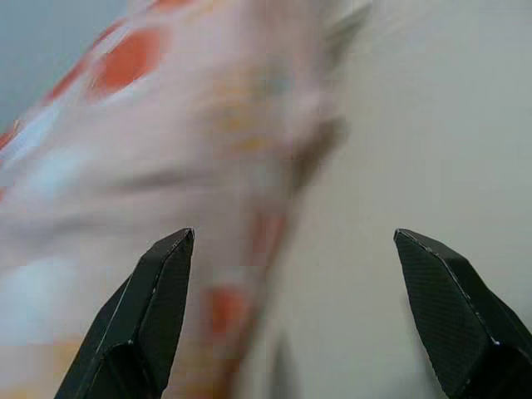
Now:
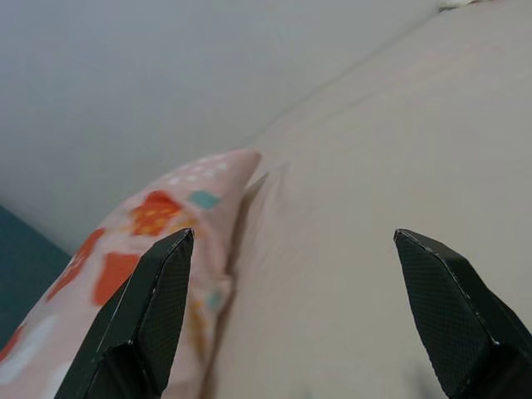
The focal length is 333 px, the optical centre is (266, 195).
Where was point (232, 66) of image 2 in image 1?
hidden
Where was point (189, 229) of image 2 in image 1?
on the gripper
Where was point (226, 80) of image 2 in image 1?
hidden
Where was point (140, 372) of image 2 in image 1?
on the gripper
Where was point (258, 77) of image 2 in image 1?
hidden
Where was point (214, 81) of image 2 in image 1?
hidden
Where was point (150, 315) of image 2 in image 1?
on the gripper
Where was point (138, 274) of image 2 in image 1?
on the gripper
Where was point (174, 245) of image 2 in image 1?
on the gripper
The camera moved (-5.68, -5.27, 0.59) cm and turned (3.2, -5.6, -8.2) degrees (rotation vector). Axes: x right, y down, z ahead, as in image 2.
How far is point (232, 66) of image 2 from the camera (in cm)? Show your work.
Same point in image 1: hidden, so can't triangulate
Depth by eye ≈ 85.0 cm
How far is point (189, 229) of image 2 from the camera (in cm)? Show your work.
Same point in image 1: it moves with the camera, so can't triangulate
Depth by eye ≈ 11.2 cm
